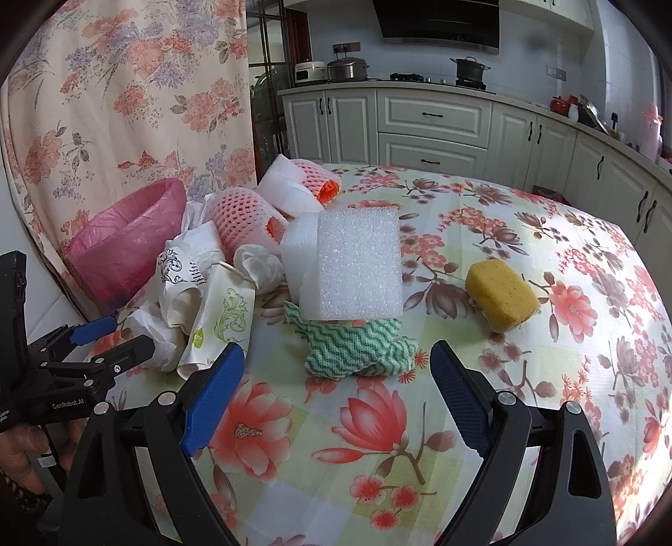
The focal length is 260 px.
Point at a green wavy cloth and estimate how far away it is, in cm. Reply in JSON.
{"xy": [369, 349], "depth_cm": 16.8}
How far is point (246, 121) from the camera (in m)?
0.637
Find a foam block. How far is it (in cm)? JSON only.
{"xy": [358, 283], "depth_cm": 14.3}
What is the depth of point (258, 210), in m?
0.246
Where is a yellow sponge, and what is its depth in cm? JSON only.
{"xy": [507, 302], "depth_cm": 17.8}
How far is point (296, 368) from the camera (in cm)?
19.3
